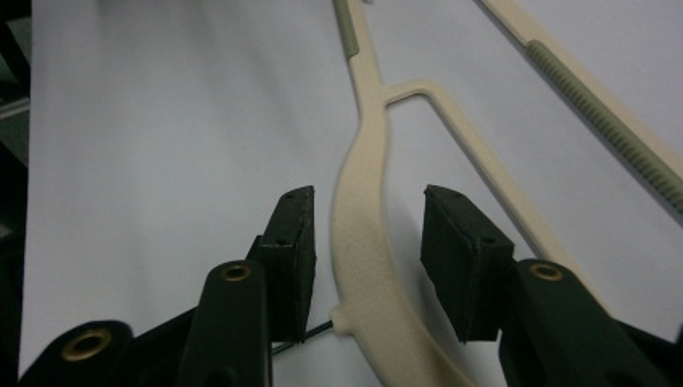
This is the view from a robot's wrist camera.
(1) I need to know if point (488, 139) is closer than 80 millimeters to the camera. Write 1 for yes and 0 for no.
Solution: 0
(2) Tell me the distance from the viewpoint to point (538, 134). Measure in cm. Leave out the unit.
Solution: 13.5
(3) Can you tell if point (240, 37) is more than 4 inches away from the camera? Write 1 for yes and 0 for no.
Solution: 1
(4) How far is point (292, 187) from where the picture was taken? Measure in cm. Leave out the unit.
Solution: 13.3
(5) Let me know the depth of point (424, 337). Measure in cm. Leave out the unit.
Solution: 10.3
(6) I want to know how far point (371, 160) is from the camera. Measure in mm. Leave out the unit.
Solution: 132
